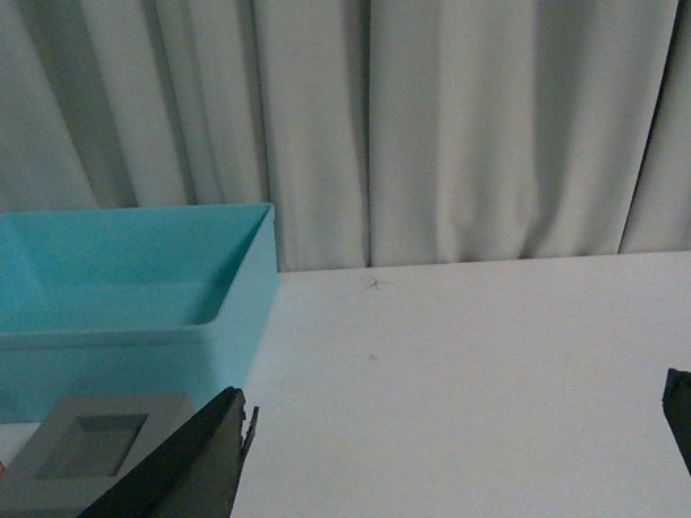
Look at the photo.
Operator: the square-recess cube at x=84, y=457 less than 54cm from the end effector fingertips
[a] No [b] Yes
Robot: b
